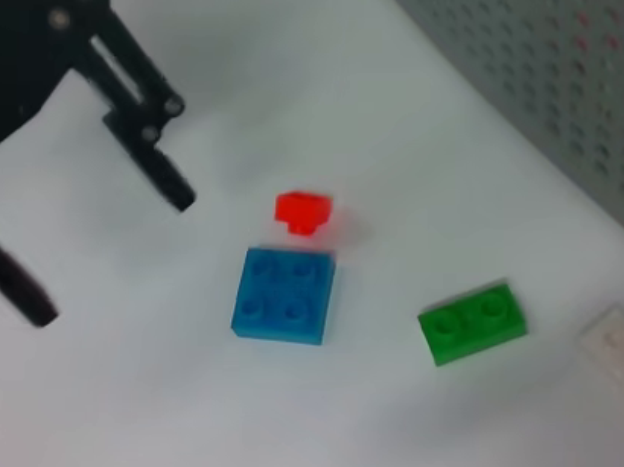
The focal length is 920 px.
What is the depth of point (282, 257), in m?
0.325
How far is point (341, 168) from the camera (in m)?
0.346
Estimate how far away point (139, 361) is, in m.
0.332
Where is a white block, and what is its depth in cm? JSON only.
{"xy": [620, 346], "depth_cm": 28.1}
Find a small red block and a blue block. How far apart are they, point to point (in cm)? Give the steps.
Small red block: pixel (299, 209), depth: about 33.0 cm
Blue block: pixel (285, 285), depth: about 31.9 cm
Difference across the image: about 2.7 cm
Depth difference = 33.0 - 31.9 = 1.1 cm
Total distance = sqrt(difference across the image^2 + depth difference^2) = sqrt(2.7^2 + 1.1^2) = 2.9 cm
